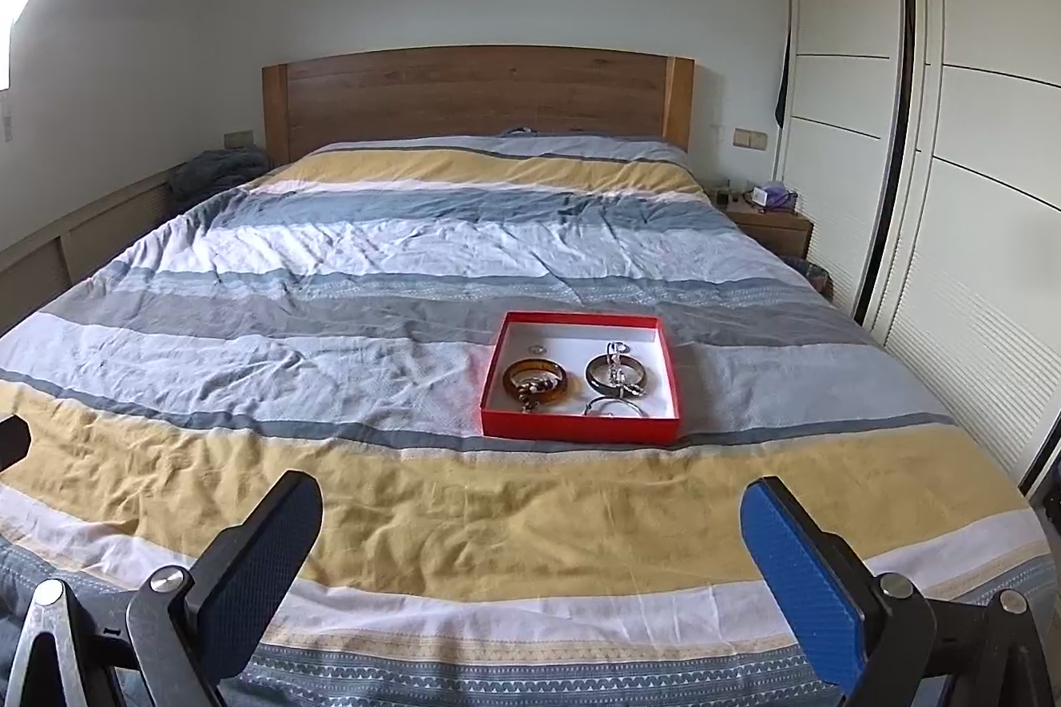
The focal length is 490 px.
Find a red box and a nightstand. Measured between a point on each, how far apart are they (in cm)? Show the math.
Red box: pixel (571, 340), depth ~ 67.2 cm
Nightstand: pixel (784, 232), depth ~ 182.3 cm
Gap in the image plane ~ 108.6 cm
Depth gap = 182.3 - 67.2 = 115.1 cm
Total distance = sqrt(gap in the image plane**2 + depth gap**2) = sqrt(108.6**2 + 115.1**2) = 158.2 cm
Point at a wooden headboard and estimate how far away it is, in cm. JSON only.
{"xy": [421, 91], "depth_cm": 184.5}
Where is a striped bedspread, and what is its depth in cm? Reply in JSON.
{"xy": [510, 632], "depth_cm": 30.5}
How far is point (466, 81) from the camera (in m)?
1.837
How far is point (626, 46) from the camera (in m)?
1.821
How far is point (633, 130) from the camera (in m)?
1.934
